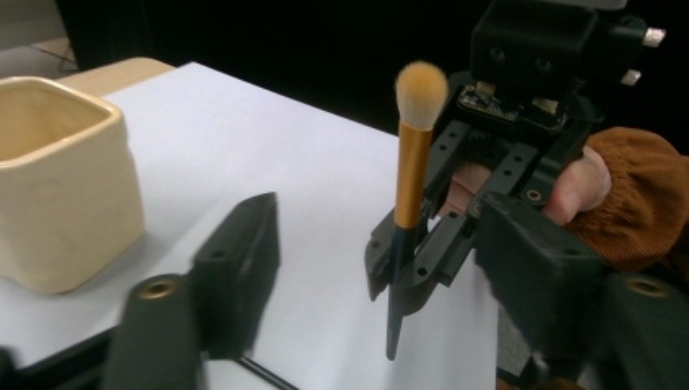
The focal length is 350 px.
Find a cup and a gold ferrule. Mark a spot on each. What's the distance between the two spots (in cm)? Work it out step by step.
Cup: pixel (57, 187), depth ≈ 19.1 cm
Gold ferrule: pixel (413, 153), depth ≈ 8.9 cm
Difference across the image ≈ 17.4 cm
Depth difference = 19.1 - 8.9 = 10.2 cm
Distance = √(difference across the image² + depth difference²) = √(17.4² + 10.2²) = 20.2 cm
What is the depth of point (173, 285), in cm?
6.5
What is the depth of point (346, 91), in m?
0.973
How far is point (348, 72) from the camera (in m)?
0.940
